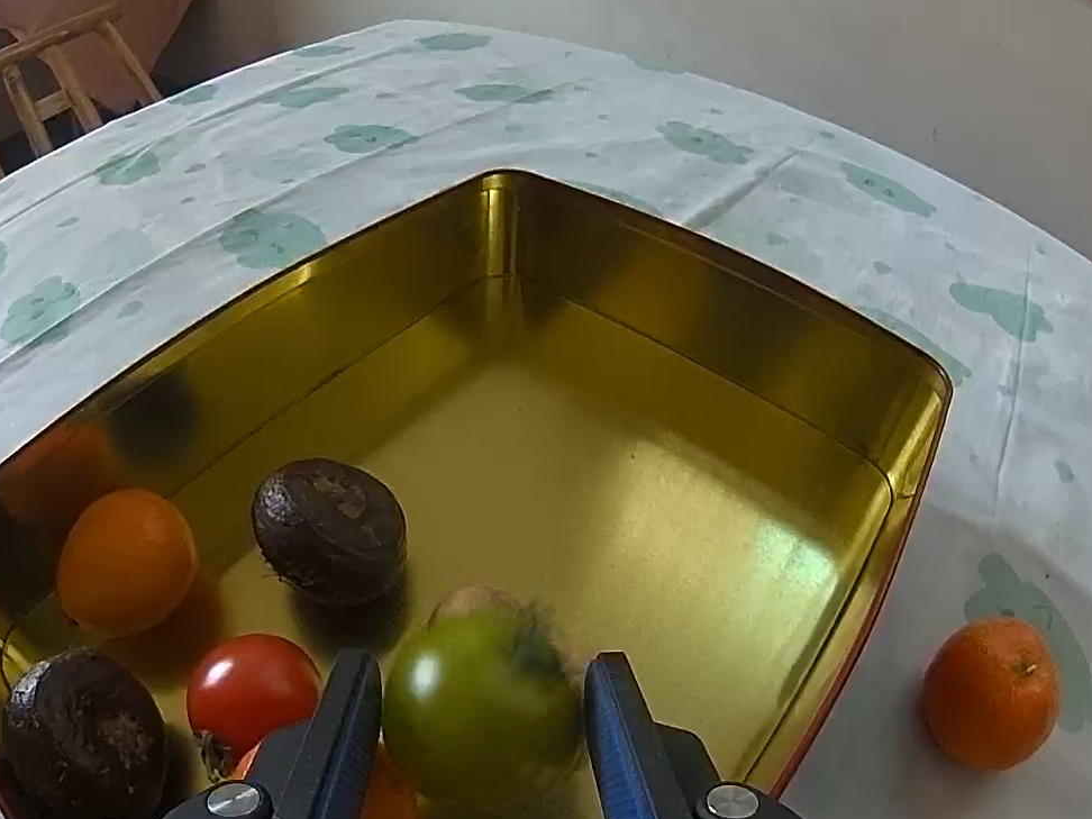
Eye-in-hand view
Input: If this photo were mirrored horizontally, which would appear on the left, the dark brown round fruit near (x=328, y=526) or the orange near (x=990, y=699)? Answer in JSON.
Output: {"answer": "the orange"}
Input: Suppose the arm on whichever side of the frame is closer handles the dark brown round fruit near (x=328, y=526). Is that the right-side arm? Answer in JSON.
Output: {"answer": "no"}
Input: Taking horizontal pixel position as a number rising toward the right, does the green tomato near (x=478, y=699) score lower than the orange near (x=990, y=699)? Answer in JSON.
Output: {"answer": "yes"}
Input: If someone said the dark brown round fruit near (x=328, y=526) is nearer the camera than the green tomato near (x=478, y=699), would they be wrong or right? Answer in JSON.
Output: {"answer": "wrong"}
